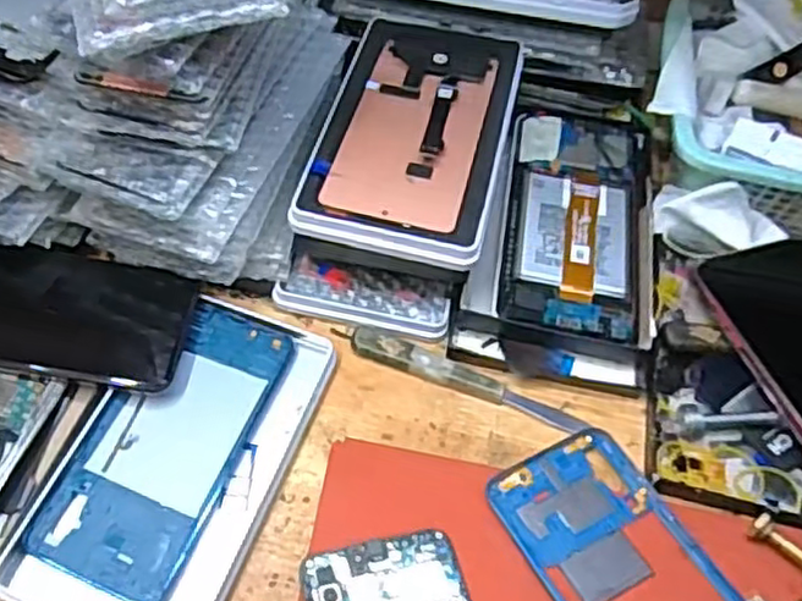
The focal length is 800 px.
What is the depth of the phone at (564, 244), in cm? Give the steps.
Opposite edges: (589, 118), (568, 335)
Real size parallel to the image plane ~ 12.9 cm
Apparent size = sqrt((589 - 568)**2 + (335 - 118)**2) = 218 px
Depth = focal length * real size / apparent size = 800 * 12.9 / 218 = 47.3 cm
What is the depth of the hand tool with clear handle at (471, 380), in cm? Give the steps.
Opposite edges: (350, 336), (592, 426)
Real size parallel to the image plane ~ 14.0 cm
Apparent size = sqrt((592 - 350)**2 + (426 - 336)**2) = 258 px
Depth = focal length * real size / apparent size = 800 * 14.0 / 258 = 43.4 cm
